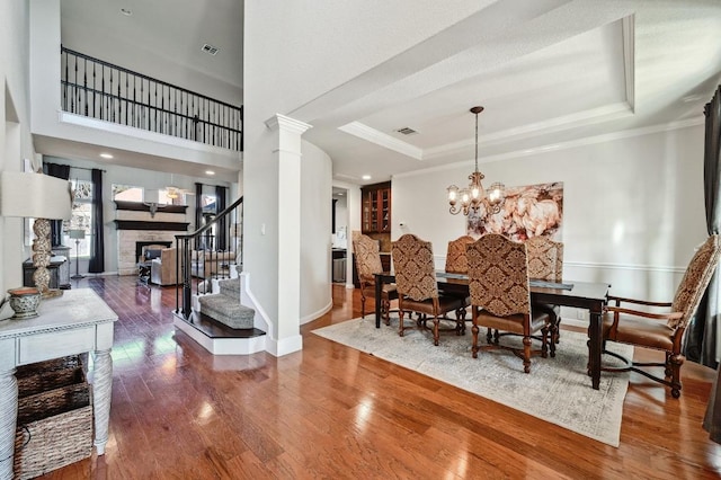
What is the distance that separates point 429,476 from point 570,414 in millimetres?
1209

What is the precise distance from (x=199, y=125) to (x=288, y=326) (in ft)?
20.2

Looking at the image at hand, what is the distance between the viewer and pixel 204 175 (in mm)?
6477

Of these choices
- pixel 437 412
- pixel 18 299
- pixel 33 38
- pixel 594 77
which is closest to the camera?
pixel 18 299

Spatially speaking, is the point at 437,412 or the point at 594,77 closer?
the point at 437,412

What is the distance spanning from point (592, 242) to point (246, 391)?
15.5 feet

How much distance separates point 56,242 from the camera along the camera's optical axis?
25.3ft

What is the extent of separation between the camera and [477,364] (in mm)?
2891

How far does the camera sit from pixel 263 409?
2.13 meters

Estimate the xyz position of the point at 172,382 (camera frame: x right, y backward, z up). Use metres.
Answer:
(-1.55, -2.51, -1.18)

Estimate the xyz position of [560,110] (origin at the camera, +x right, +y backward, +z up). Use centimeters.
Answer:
(243, -370, 157)

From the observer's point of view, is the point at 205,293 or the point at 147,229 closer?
the point at 205,293

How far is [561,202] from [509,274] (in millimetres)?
2634

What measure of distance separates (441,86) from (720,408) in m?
2.71

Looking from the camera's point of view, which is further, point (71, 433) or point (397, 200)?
point (397, 200)

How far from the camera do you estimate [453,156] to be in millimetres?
5176

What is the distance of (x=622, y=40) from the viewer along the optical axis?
2.39 m

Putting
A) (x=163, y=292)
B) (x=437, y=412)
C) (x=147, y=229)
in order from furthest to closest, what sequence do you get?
(x=147, y=229)
(x=163, y=292)
(x=437, y=412)

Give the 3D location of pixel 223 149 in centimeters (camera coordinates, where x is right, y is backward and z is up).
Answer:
(-257, -571, 170)

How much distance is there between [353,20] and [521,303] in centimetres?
268

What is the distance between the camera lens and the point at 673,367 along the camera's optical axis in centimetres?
233

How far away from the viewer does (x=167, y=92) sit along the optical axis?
6.70m

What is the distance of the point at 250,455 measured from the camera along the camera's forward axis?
5.51 ft
